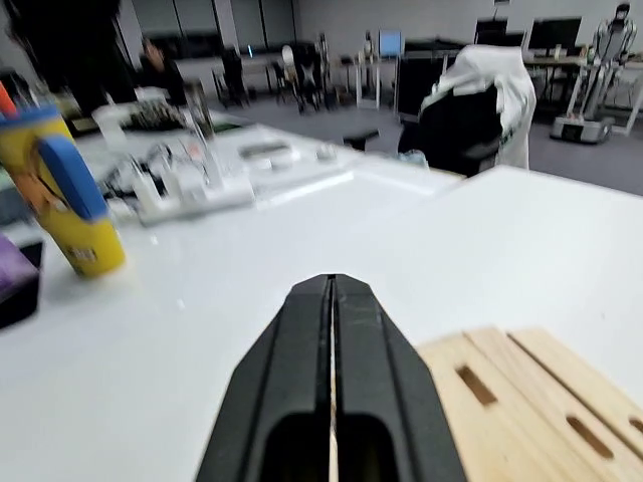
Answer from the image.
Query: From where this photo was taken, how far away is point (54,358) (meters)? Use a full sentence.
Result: The distance from the camera to point (54,358) is 0.318 m.
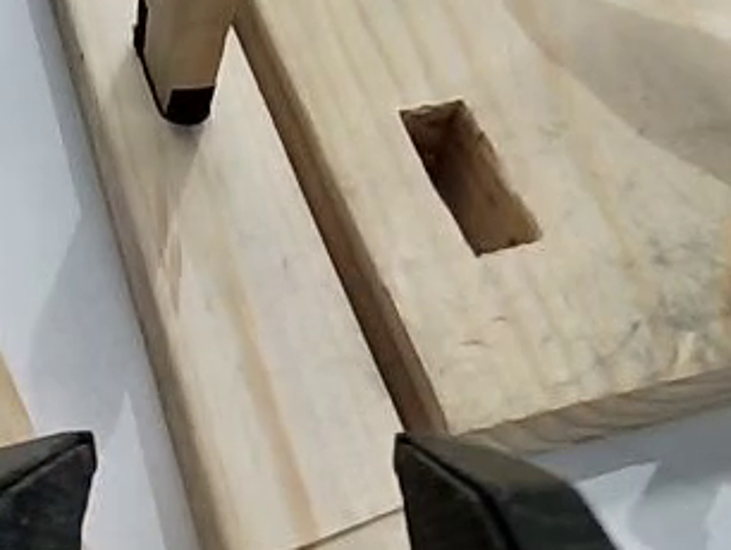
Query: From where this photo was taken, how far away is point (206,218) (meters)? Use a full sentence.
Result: The distance from the camera to point (206,218) is 0.139 m.
